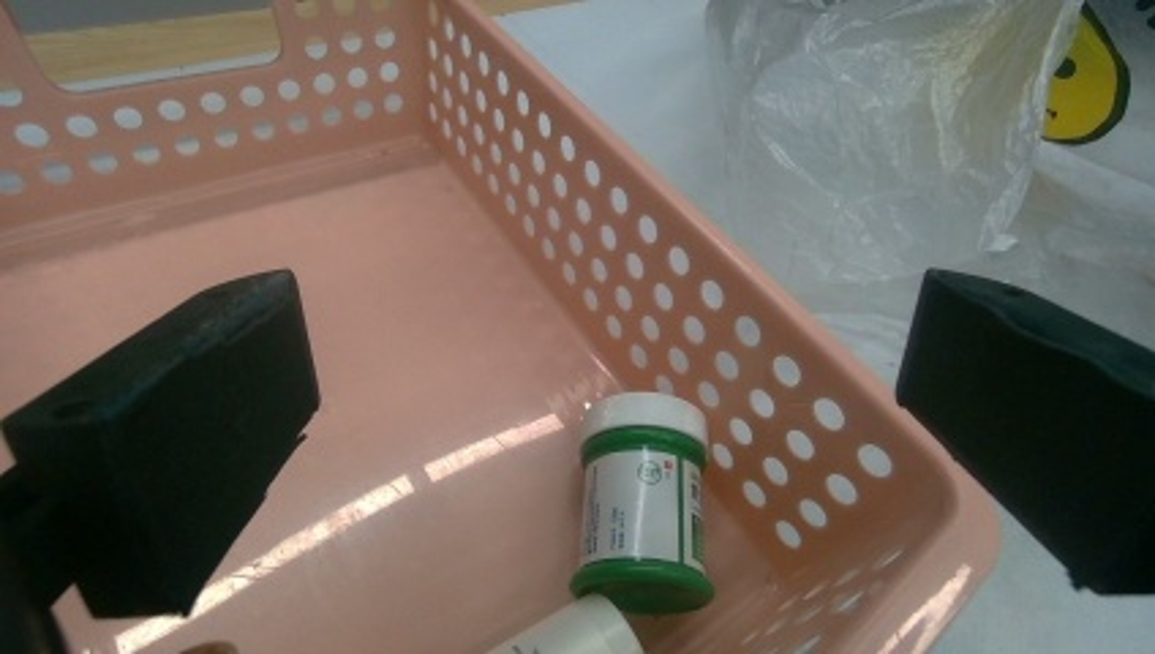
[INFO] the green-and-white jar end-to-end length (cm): 6.2
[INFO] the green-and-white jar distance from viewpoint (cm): 16.1
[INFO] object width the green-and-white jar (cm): 3.3
